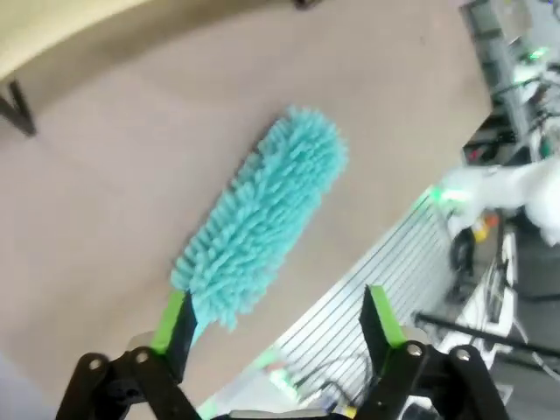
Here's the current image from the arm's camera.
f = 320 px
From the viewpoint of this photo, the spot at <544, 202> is 61.7 cm away.
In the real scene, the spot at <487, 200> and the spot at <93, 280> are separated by 95.0 cm, point to point.
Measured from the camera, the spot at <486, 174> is 76.6 cm away.
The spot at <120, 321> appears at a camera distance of 36.7 cm.
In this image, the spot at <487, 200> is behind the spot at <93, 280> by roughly 42.2 cm.
